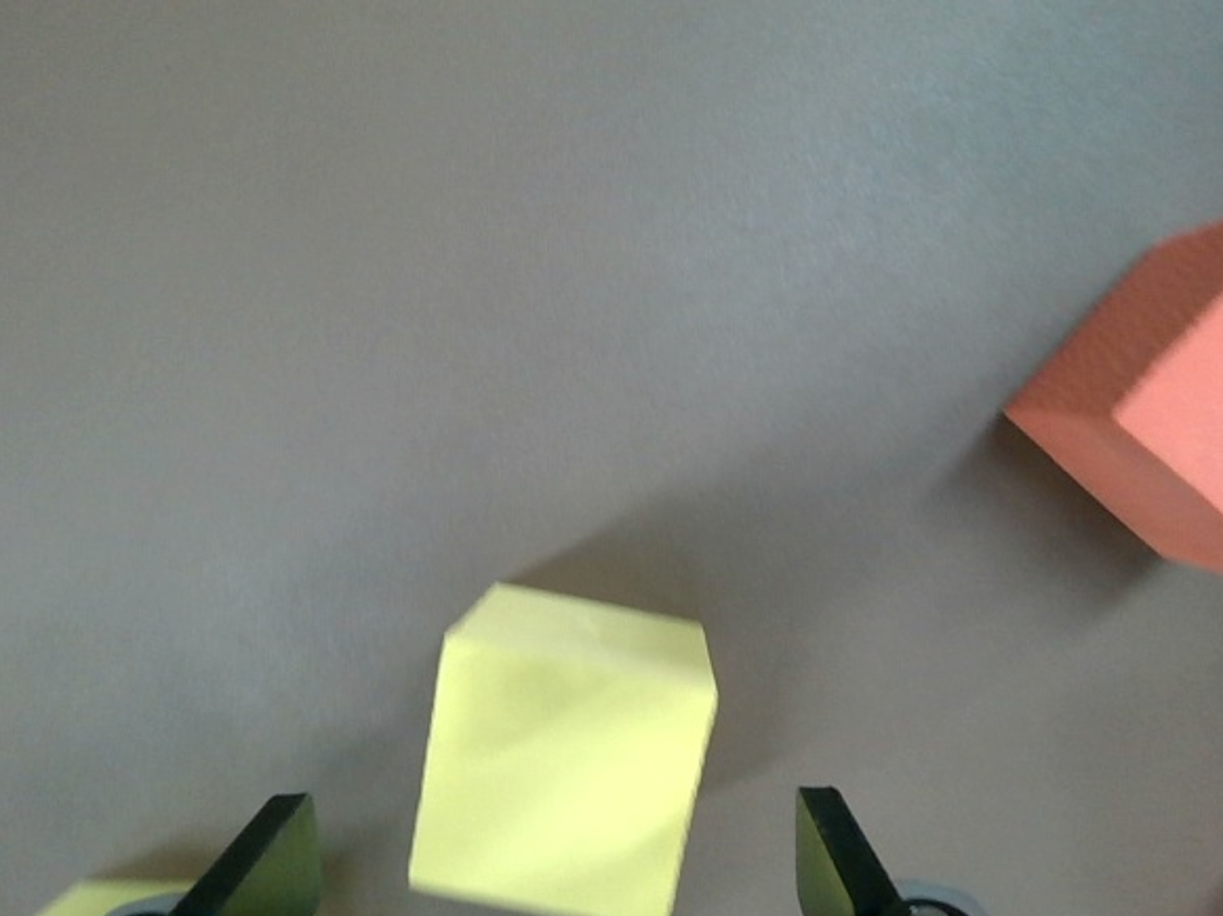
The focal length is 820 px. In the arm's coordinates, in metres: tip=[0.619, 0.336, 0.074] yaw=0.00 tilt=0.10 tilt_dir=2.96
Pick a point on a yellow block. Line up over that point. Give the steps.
Yellow block: pixel (567, 761)
Going straight down, the gripper lands at: (569, 769)
Offset right in the image ≈ -0.001 m
Offset up in the image ≈ 0.002 m
Image right, in the arm's axes = (cos(yaw), sin(yaw)) = (cos(0.00), sin(0.00)) = (1.000, 0.000)
Image up, in the arm's axes = (-sin(yaw), cos(yaw)) = (0.000, 1.000)
Move = offset right · image right + offset up · image up = -0.001 · (1.000, 0.000) + 0.002 · (0.000, 1.000) = (-0.001, 0.002) m
New position = tip + move = (0.619, 0.336) + (-0.001, 0.002) = (0.618, 0.338) m
Distance to move = √((-0.001)² + 0.002²) = 0.002 m
Already lined up (within 0.02 m)? 0.002 < 0.02, so yes
